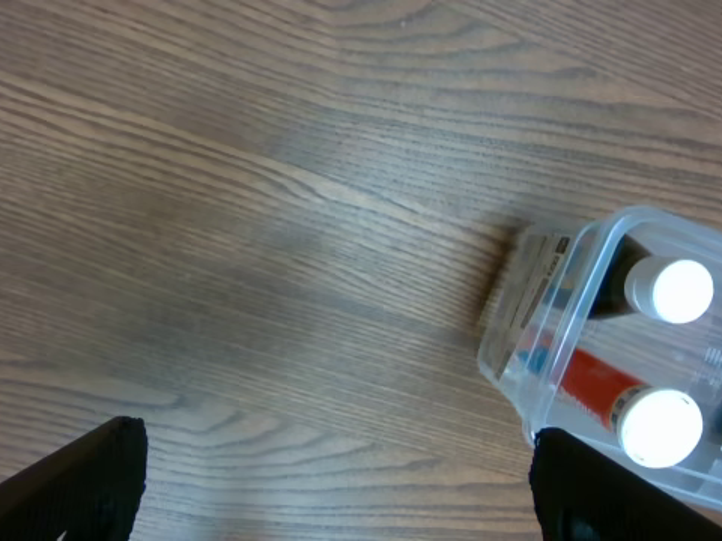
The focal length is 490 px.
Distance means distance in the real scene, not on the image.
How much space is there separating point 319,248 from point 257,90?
102mm

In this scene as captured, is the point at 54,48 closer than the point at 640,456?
No

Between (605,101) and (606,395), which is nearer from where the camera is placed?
(606,395)

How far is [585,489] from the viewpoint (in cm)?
7.7

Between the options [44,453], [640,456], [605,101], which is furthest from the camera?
[605,101]

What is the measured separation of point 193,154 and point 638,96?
293 mm

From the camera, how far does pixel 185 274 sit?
0.977 feet

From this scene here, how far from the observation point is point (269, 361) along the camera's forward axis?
315 millimetres

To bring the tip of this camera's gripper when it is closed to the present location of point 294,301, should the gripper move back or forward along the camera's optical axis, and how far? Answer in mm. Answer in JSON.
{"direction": "forward", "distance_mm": 217}

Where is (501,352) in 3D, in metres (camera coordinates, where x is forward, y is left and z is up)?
(0.293, -0.083, -0.048)

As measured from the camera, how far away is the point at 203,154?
29.0cm

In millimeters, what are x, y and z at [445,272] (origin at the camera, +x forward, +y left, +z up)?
(327, -56, -2)

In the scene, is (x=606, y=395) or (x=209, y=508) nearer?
(x=606, y=395)

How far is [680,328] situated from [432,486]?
0.698 feet

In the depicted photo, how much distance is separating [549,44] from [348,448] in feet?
0.97

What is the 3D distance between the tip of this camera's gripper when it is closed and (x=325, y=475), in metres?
0.26

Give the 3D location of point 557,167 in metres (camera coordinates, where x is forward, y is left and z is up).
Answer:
(0.330, -0.130, 0.068)

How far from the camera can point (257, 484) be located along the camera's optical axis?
325 millimetres

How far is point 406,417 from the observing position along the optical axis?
0.34 m

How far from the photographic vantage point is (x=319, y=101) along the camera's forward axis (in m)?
0.30

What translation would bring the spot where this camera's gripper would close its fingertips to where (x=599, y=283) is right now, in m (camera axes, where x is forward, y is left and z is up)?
(0.139, -0.117, 0.028)

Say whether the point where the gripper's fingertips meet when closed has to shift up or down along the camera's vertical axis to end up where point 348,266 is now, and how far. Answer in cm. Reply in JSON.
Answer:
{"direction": "up", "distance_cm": 3.6}

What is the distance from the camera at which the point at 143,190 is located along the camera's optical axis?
0.29m

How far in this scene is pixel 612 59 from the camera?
1.070 ft

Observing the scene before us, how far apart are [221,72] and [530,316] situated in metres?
0.23

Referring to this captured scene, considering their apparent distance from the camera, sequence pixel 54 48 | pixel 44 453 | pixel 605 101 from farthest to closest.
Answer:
pixel 605 101 → pixel 44 453 → pixel 54 48

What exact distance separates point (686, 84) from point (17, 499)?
41.3 cm
